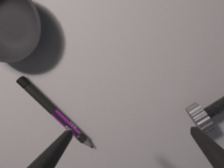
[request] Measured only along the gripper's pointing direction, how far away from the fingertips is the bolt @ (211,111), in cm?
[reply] Along the tool axis, the bolt @ (211,111) sits beyond the tool tip by 8.4 centimetres.
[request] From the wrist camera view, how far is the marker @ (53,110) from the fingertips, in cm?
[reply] The separation between the fingertips and the marker @ (53,110) measures 13.6 centimetres.
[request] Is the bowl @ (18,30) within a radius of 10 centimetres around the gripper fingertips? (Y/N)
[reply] N
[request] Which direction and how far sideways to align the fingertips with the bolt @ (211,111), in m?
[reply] The lateral offset of the bolt @ (211,111) from the gripper fingertips is 0.096 metres right.
